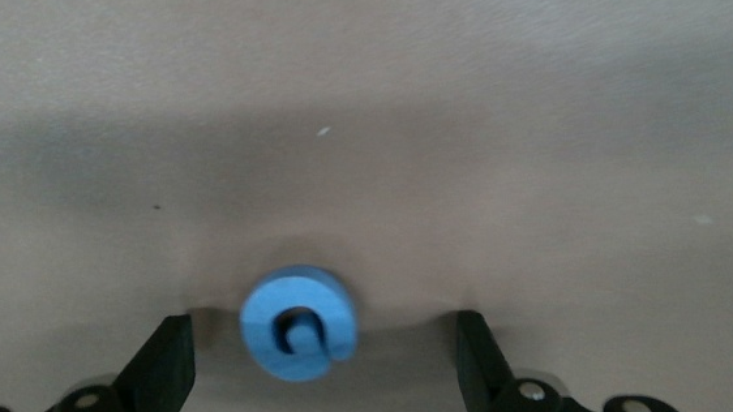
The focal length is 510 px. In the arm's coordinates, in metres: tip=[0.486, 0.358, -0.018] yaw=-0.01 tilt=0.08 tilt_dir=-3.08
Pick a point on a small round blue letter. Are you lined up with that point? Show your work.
Small round blue letter: pixel (299, 323)
Spot straight below the gripper: (324, 327)
Gap right in the picture ≈ -0.004 m
Gap up in the picture ≈ 0.011 m
Picture right, in the arm's axes = (cos(yaw), sin(yaw)) = (cos(-0.01), sin(-0.01)) = (1.000, -0.010)
Picture up, in the arm's axes = (-sin(yaw), cos(yaw)) = (0.010, 1.000)
Move = gap right × picture right + gap up × picture up = -0.004 × (1.000, -0.010) + 0.011 × (0.010, 1.000) = (-0.004, 0.011) m
Goal = tip + move = (0.486, 0.358) + (-0.004, 0.011) = (0.482, 0.369) m
Length of the move = √((-0.004)² + 0.011²) = 0.012 m
Lined up (within 0.02 m)? 0.012 < 0.02, so yes
